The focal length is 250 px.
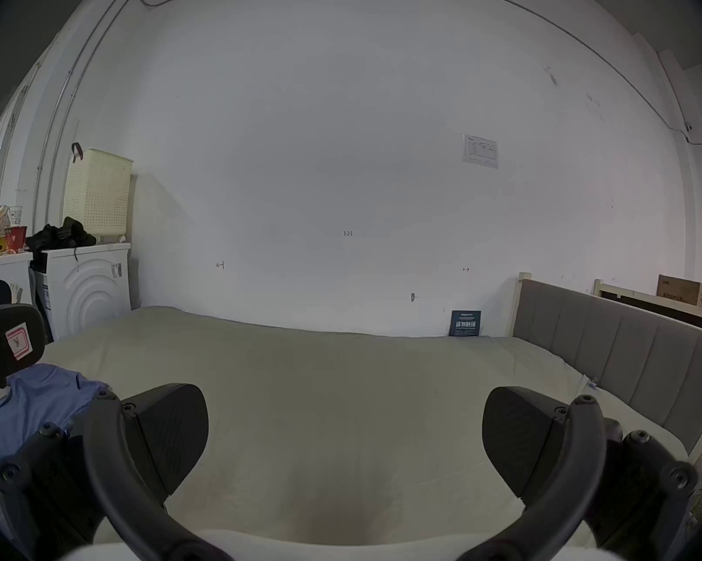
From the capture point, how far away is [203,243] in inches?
44.60

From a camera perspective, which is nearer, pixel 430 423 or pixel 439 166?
pixel 430 423

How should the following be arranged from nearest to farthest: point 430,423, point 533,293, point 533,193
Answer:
point 430,423 → point 533,293 → point 533,193

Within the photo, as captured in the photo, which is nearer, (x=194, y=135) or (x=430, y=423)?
(x=430, y=423)

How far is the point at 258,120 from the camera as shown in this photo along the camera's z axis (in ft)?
3.419

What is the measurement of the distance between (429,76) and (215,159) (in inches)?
49.03

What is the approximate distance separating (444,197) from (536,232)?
0.610 metres

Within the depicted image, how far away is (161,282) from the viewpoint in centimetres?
116.1

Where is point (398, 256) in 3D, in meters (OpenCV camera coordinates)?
(0.227, -0.114, 1.152)

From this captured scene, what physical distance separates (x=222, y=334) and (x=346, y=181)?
2.901 feet

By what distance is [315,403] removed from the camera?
1.931ft

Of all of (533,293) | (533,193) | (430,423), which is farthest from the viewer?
(533,193)

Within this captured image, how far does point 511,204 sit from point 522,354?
0.775 meters

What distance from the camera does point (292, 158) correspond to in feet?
3.539

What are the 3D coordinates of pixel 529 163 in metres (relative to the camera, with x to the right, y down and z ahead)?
(1.029, -0.655, 1.073)

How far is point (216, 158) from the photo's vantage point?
3.501 feet

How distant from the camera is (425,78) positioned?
1003mm

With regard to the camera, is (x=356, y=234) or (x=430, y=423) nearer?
(x=430, y=423)

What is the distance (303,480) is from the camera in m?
0.350

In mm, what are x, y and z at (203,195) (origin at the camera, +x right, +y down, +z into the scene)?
(-772, -433, 1096)

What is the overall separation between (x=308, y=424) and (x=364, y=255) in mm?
801

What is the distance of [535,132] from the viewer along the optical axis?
103.6cm

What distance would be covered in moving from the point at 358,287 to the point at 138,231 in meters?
1.355
